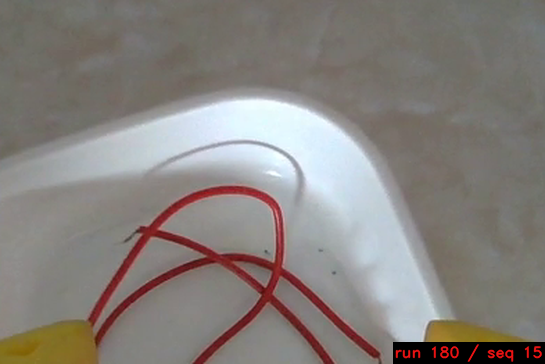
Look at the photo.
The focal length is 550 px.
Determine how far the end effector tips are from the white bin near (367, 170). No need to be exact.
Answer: I estimate 9 cm.
